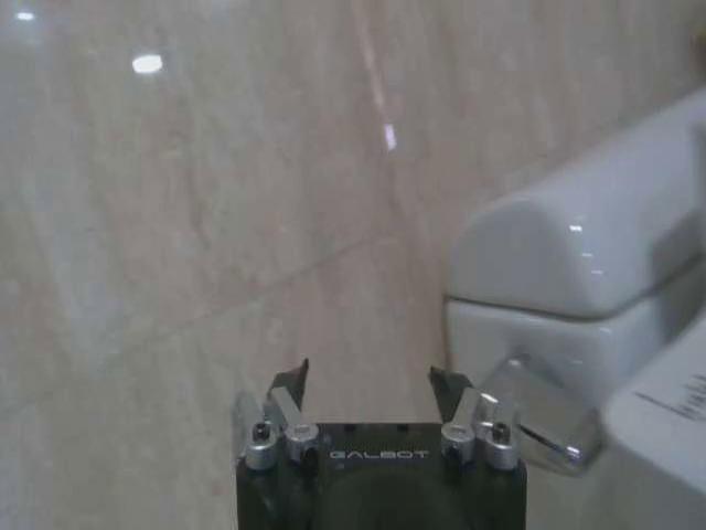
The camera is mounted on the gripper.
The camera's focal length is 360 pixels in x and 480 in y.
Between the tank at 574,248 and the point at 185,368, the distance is 0.302 m.
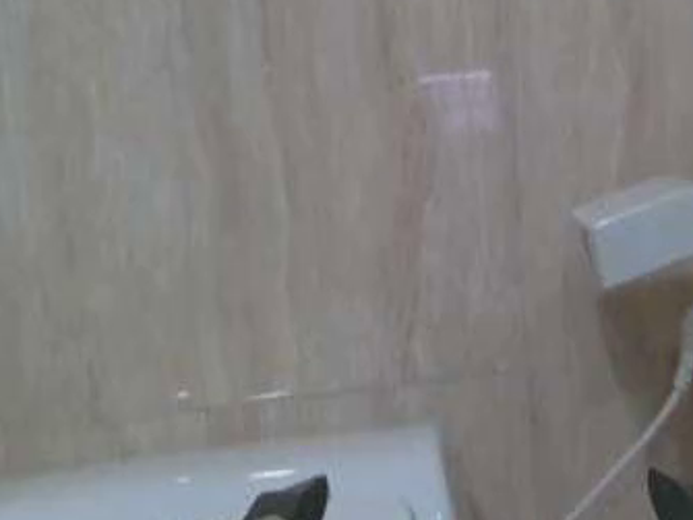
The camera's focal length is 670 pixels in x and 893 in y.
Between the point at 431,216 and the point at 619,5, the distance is 0.199 m.
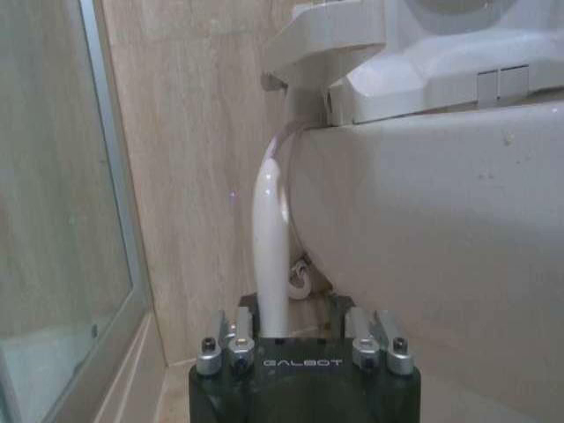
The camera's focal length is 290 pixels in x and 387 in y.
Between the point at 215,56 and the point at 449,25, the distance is 0.495 m.
